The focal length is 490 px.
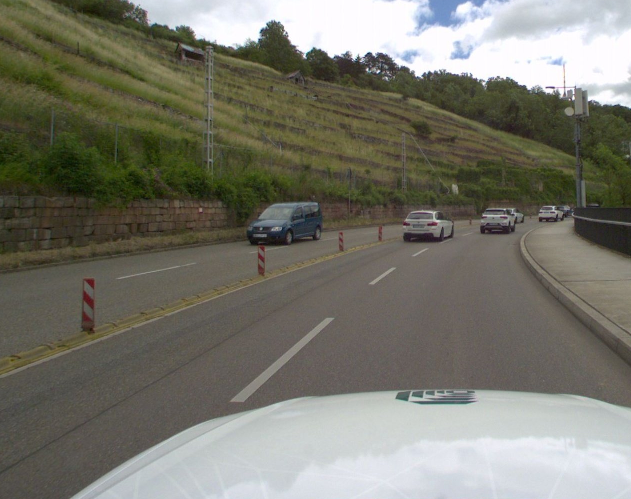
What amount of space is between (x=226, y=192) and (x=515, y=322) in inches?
751

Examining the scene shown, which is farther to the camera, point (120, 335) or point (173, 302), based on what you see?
point (173, 302)

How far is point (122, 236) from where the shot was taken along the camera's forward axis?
59.5ft

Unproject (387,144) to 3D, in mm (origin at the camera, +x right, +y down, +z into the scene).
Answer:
(10479, -14728, 67928)

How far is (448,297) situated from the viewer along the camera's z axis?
27.5 ft

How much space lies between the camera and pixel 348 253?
17173mm

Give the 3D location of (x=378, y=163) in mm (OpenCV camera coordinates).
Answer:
(7193, -9457, 53805)

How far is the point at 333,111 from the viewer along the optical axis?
248 ft

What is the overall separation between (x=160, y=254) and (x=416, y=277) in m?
10.3

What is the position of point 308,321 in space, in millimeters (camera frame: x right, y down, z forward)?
(-33, 973, 7066)

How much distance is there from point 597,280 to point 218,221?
58.7 ft

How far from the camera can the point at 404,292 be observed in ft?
29.3

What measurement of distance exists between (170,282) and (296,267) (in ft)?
10.3

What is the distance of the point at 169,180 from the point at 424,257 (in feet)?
35.4

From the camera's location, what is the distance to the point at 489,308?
7.17m

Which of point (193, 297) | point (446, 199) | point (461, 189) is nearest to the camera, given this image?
point (193, 297)

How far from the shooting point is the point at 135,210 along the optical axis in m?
18.5

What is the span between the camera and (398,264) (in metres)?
13.4

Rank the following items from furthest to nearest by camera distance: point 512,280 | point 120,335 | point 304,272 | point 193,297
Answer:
1. point 304,272
2. point 512,280
3. point 193,297
4. point 120,335

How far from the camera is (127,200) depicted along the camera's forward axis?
17926 mm

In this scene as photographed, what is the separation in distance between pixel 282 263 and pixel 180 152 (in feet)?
35.1

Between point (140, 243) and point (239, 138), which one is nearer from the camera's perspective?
point (140, 243)

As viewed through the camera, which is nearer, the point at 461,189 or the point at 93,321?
the point at 93,321
